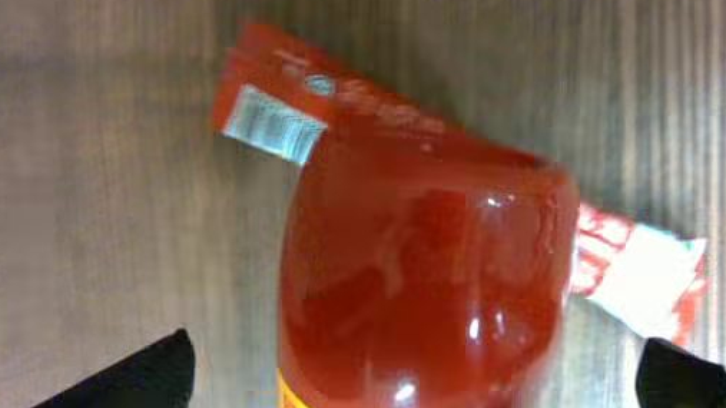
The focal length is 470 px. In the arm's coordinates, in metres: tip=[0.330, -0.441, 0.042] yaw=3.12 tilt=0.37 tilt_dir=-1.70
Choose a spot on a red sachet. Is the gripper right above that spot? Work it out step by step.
Red sachet: pixel (325, 83)
Going straight down, the gripper lands at: (414, 359)
Offset right in the image ≈ -0.023 m
Offset up in the image ≈ 0.062 m
Image right, in the arm's axes = (cos(yaw), sin(yaw)) = (cos(3.12), sin(3.12)) = (-1.000, 0.022)
Image up, in the arm's axes = (-sin(yaw), cos(yaw)) = (-0.022, -1.000)
Move = offset right × image right + offset up × image up = -0.023 × (-1.000, 0.022) + 0.062 × (-0.022, -1.000) = (0.022, -0.063) m
Goal = tip + move = (0.330, -0.441) + (0.022, -0.063) = (0.352, -0.504) m
Distance to move = √(0.022² + (-0.063)²) = 0.067 m
Lined up (within 0.02 m)? 0.067 ≥ 0.02, so no
